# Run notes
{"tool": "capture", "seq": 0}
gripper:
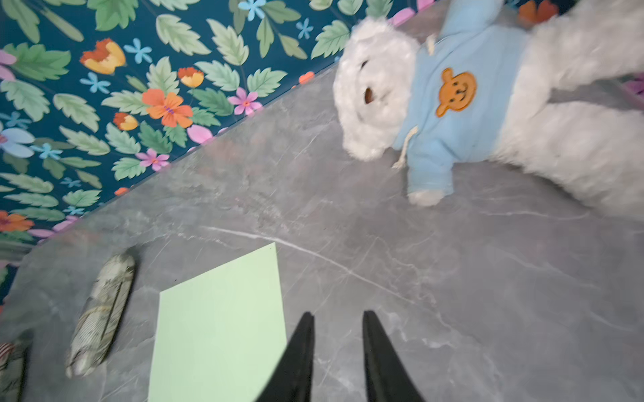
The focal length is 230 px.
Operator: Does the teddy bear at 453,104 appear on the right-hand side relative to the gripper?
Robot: yep
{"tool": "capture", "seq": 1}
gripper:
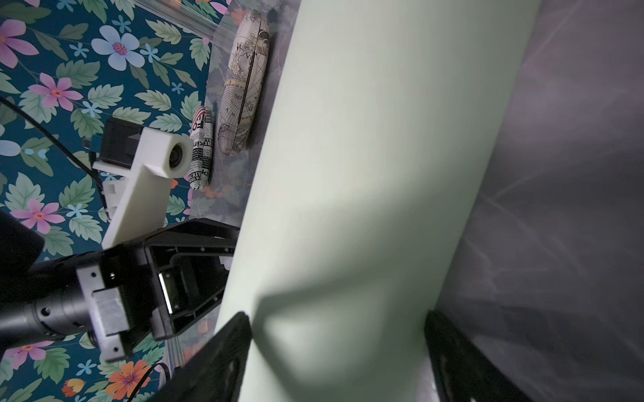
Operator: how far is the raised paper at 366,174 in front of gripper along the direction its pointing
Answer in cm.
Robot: About 0.9 cm.
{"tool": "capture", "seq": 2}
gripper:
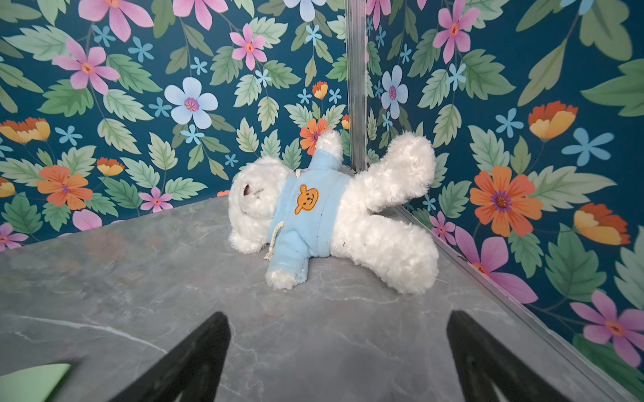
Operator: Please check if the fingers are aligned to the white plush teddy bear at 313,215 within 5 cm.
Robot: nope
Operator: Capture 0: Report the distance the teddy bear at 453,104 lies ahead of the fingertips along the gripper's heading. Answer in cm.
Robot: 16.2 cm more.
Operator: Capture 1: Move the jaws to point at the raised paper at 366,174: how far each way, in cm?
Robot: Roughly 1.1 cm right and 6.0 cm up.
